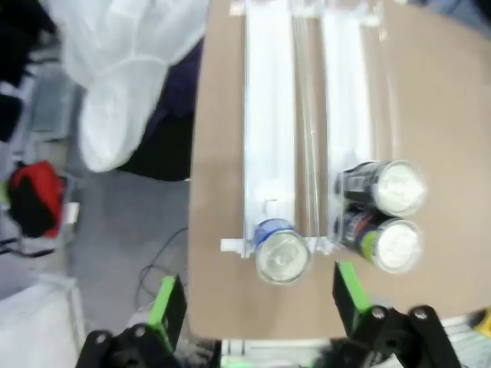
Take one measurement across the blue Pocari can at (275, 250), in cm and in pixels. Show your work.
Actual span ≈ 4.8 cm
Endpoints: (255, 253), (307, 247)
Span in the image = √((307 − 255)² + (253 − 247)²) = 52 px
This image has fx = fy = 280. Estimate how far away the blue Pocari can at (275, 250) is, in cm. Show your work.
Depth = focal length × actual span / span in the image = 280 × 4.8 / 52 = 25.8 cm
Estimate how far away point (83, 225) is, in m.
1.306
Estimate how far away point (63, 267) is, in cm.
130.8
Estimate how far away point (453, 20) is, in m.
0.377
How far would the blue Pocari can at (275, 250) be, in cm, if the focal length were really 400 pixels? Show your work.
Depth = focal length × actual span / span in the image = 400 × 4.8 / 52 = 36.9 cm
